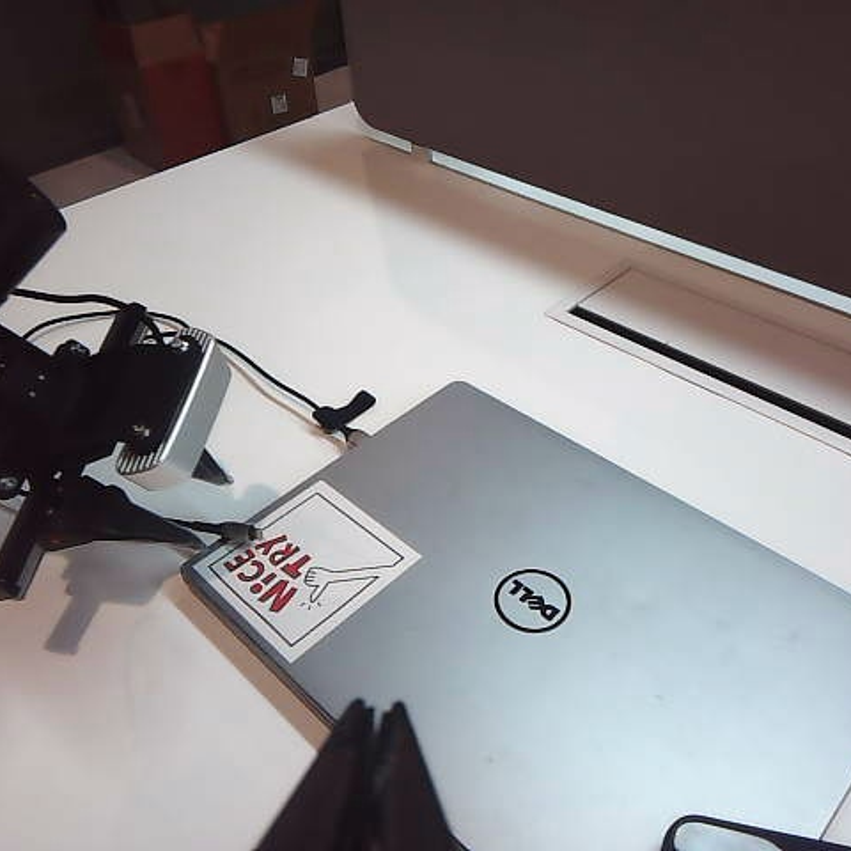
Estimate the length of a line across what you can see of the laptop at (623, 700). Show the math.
Real size ≈ 32.5 cm
Endpoints: (269, 505), (834, 816)
Size in the image = √((834 − 269)² + (816 − 505)²) = 645 px
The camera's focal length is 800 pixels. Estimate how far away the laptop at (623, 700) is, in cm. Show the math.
Distance from the camera = focal length × real size / size in the image = 800 × 32.5 / 645 = 40.3 cm
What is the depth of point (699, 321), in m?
0.654
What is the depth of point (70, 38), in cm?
263.6
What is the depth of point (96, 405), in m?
0.388
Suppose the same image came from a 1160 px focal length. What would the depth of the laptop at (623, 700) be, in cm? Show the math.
Distance from the camera = focal length × real size / size in the image = 1160 × 32.5 / 645 = 58.4 cm
